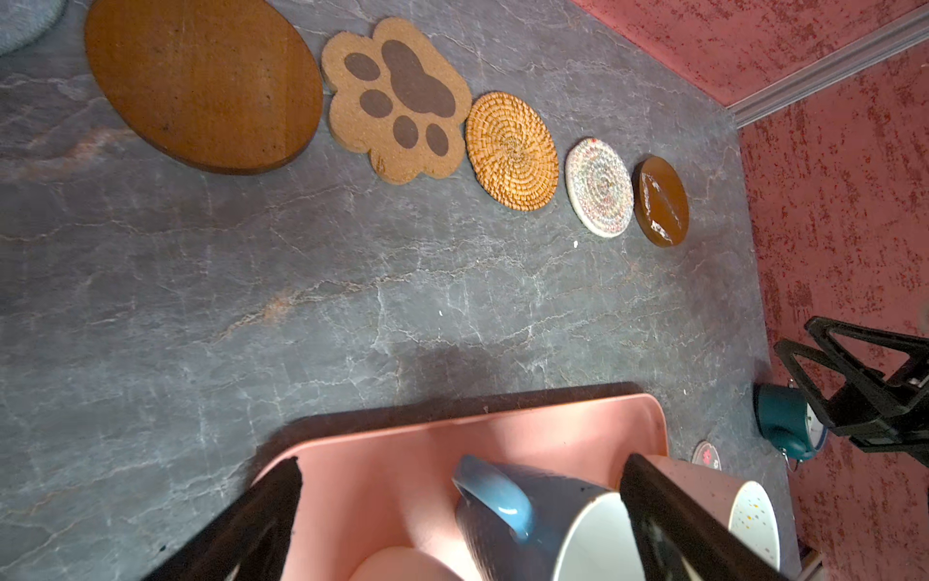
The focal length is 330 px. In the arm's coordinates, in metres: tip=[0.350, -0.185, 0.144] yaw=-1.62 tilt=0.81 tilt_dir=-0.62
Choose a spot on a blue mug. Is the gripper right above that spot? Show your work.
Blue mug: at (543, 525)
Going straight down, the gripper lands at: (353, 411)
Error right in the image ≈ 0.071 m
Error up in the image ≈ -0.043 m
Image right, in the arm's axes = (cos(yaw), sin(yaw)) = (cos(-1.62), sin(-1.62)) = (-0.049, -0.999)
Image up, in the arm's axes = (-sin(yaw), cos(yaw)) = (0.999, -0.049)
Move = error right · image right + error up · image up = 0.071 · (-0.049, -0.999) + (-0.043) · (0.999, -0.049) = (-0.046, -0.069) m
New position = tip + move = (0.350, -0.185) + (-0.046, -0.069) = (0.304, -0.254) m
Length of the move = √((-0.046)² + (-0.069)²) = 0.083 m
Lined up (within 0.02 m)? 0.083 ≥ 0.02, so no
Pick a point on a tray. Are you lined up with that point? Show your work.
Tray: at (379, 497)
Going straight down, the gripper lands at: (353, 411)
Error right in the image ≈ 0.018 m
Error up in the image ≈ -0.049 m
Image right, in the arm's axes = (cos(yaw), sin(yaw)) = (cos(-1.62), sin(-1.62)) = (-0.049, -0.999)
Image up, in the arm's axes = (-sin(yaw), cos(yaw)) = (0.999, -0.049)
Move = error right · image right + error up · image up = 0.018 · (-0.049, -0.999) + (-0.049) · (0.999, -0.049) = (-0.050, -0.016) m
New position = tip + move = (0.350, -0.185) + (-0.050, -0.016) = (0.300, -0.201) m
Length of the move = √((-0.050)² + (-0.016)²) = 0.052 m
Lined up (within 0.02 m)? 0.052 ≥ 0.02, so no
